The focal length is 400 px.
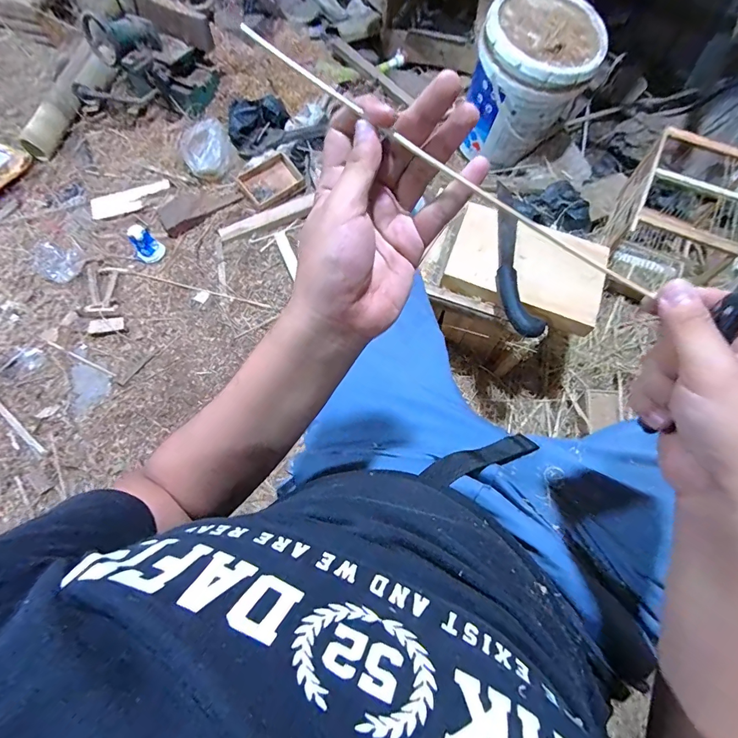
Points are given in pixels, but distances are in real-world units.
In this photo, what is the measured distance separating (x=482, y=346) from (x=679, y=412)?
0.671 metres

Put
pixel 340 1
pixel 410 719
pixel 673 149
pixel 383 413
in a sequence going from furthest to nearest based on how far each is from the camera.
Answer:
pixel 340 1 > pixel 673 149 > pixel 383 413 > pixel 410 719

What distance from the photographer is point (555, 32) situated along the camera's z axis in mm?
1010

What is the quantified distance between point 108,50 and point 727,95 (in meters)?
1.744

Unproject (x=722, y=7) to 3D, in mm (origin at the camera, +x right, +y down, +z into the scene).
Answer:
(1015, -1035, 1157)

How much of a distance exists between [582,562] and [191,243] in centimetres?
114.0

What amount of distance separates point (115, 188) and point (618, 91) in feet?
5.498

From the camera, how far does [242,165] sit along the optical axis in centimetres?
122.3

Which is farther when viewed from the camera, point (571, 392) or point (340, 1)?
point (340, 1)

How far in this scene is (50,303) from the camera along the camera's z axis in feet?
3.295

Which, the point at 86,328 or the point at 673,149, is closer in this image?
the point at 86,328

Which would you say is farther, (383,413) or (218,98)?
(218,98)

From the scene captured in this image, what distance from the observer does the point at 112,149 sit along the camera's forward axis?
1.268 m

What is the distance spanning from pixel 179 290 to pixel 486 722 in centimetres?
110.2

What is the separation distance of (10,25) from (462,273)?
6.427ft

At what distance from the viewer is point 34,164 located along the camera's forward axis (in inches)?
47.34

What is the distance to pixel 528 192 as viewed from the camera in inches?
46.65

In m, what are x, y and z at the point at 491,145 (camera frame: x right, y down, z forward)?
(0.353, -0.646, 1.165)

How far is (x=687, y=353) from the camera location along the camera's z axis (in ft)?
0.750

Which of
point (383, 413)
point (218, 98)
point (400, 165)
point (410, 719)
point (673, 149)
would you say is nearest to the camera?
point (410, 719)

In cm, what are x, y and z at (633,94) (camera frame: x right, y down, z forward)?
(89.4, -92.6, 136.2)

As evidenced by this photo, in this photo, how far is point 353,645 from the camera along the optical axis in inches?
6.98

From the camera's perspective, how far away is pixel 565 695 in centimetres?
21.4
